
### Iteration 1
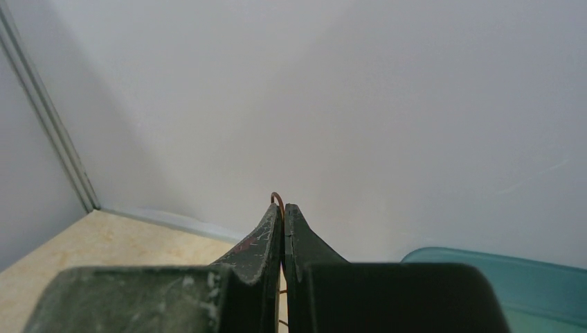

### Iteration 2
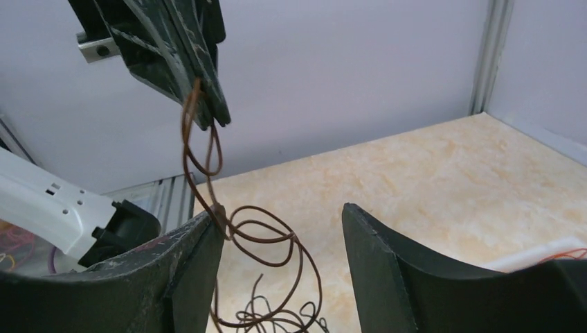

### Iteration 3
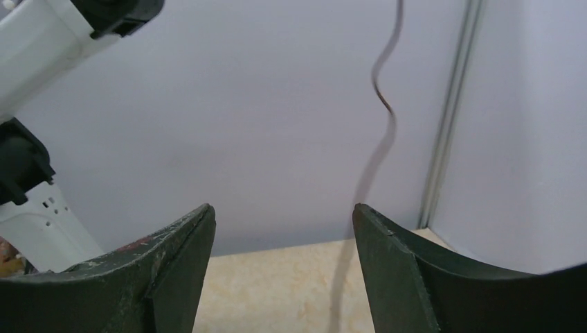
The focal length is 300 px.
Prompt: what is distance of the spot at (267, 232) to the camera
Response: 81 centimeters

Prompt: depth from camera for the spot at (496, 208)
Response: 69 centimeters

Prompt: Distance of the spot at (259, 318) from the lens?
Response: 58 centimeters

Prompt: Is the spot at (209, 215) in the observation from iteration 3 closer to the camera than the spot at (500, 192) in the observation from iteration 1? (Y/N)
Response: Y

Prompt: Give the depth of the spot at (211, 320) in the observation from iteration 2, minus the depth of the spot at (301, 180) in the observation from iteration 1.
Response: -17 centimeters

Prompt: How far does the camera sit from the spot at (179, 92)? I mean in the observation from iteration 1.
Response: 57 centimeters

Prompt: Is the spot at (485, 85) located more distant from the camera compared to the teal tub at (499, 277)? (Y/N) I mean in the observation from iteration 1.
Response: N

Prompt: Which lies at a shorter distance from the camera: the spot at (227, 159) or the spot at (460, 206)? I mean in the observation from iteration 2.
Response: the spot at (460, 206)

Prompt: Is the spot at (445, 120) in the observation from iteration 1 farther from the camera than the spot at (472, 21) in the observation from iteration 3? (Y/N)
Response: N

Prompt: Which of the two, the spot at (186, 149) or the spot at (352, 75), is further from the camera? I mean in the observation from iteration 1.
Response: the spot at (186, 149)

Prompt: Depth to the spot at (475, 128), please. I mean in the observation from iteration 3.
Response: 73 centimeters

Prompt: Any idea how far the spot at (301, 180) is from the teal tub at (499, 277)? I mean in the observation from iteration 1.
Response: 37 centimeters

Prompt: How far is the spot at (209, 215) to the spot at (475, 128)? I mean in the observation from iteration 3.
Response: 78 centimeters

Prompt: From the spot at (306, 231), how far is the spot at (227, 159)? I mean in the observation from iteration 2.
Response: 29 centimeters

